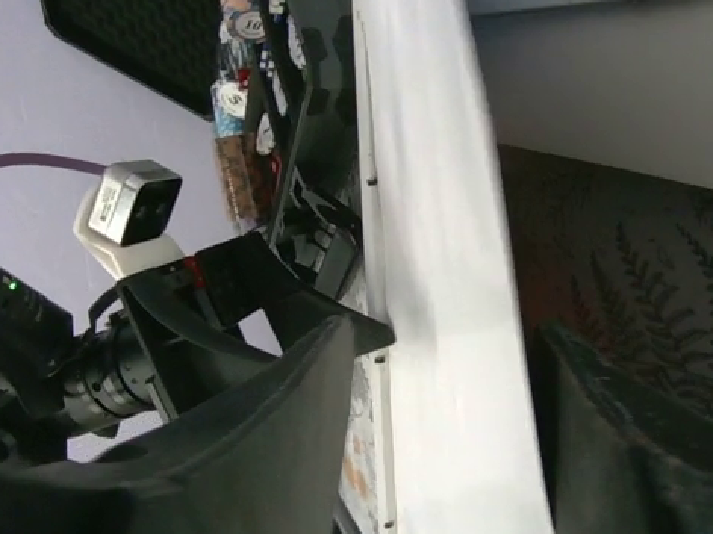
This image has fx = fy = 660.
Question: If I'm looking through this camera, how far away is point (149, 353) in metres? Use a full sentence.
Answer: Point (149, 353) has a depth from the camera of 0.334 meters.

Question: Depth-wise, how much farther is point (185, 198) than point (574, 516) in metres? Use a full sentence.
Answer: Point (185, 198) sits deeper in the scene than point (574, 516), by 0.743 meters.

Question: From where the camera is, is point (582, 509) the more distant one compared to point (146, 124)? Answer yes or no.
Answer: No

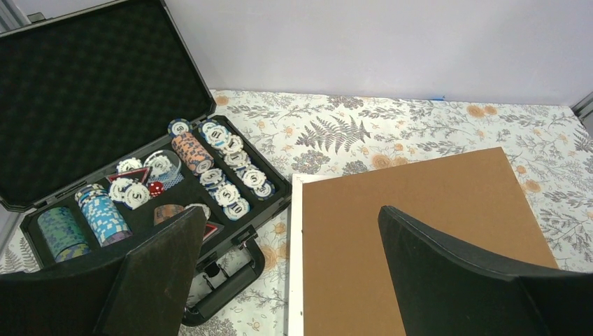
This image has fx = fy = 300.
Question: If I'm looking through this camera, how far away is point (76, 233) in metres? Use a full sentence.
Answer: Point (76, 233) has a depth from the camera of 0.399 meters.

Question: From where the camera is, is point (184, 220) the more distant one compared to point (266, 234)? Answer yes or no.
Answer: No

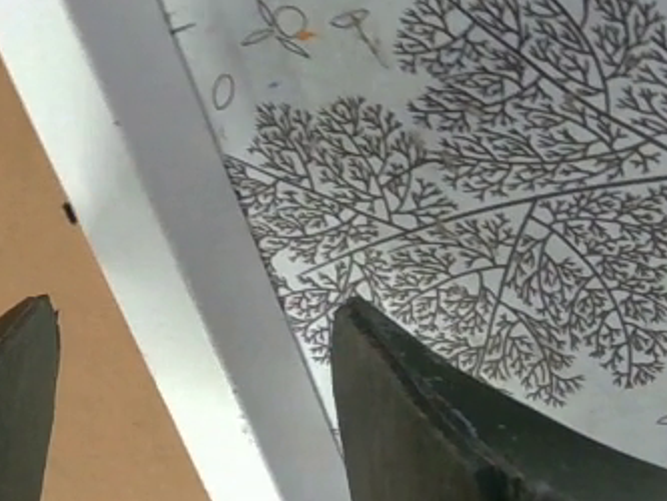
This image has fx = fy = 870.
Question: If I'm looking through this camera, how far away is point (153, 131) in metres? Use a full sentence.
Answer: Point (153, 131) has a depth from the camera of 0.159 meters.

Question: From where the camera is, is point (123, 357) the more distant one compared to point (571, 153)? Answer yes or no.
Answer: Yes

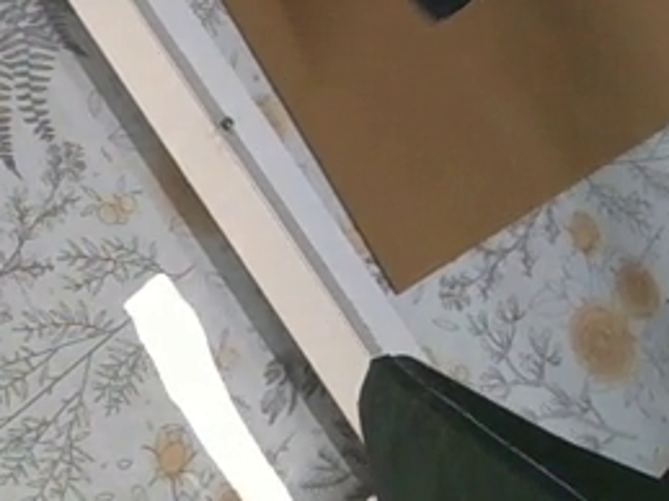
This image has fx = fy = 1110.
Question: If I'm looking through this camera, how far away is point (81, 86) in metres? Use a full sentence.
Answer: Point (81, 86) has a depth from the camera of 0.459 meters.

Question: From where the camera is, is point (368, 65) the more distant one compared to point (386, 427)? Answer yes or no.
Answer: Yes

